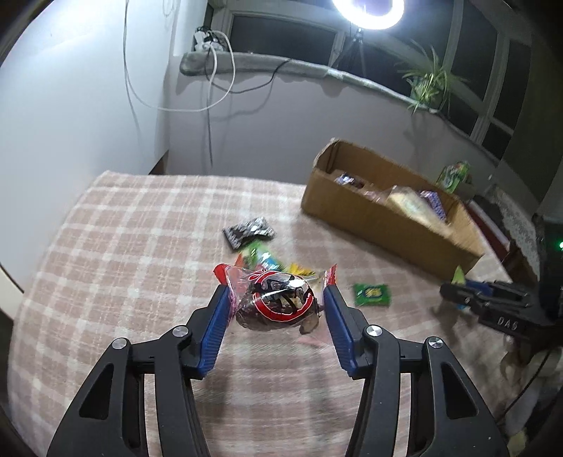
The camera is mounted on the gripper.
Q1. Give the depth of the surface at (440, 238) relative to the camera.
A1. It's roughly 0.190 meters from the lens.

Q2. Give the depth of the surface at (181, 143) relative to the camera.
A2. It's roughly 0.610 meters from the lens.

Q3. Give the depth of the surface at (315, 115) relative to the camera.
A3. It's roughly 0.585 meters from the lens.

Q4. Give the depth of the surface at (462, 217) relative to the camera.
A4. It's roughly 0.260 meters from the lens.

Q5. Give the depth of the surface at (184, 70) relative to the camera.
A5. It's roughly 0.430 meters from the lens.

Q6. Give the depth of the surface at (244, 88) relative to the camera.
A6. It's roughly 0.513 meters from the lens.

